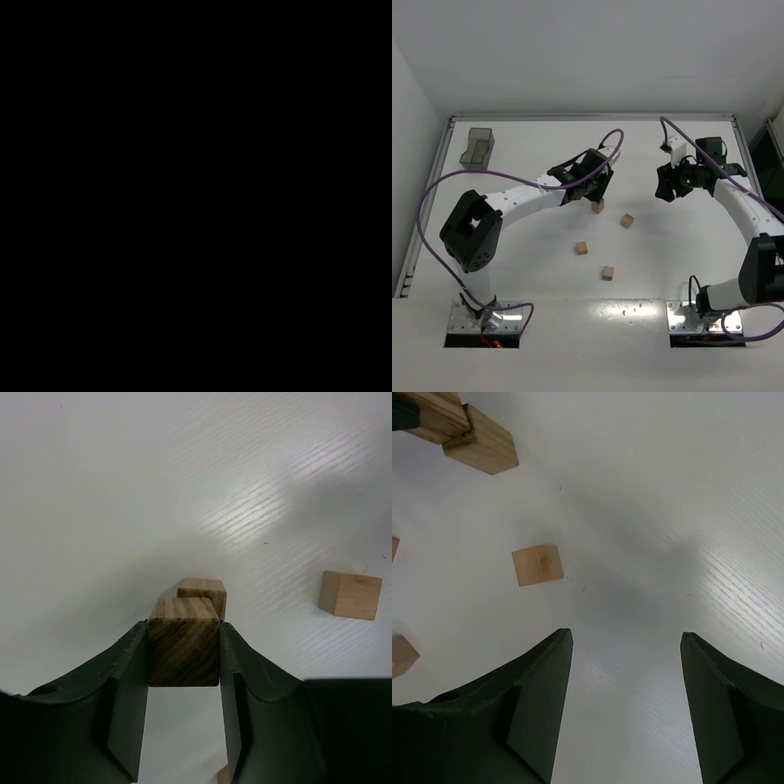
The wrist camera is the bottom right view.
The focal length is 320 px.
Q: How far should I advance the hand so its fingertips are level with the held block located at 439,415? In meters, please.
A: Roughly 0.136 meters ahead of the tips.
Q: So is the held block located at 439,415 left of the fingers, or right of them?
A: Going by the photo, left.
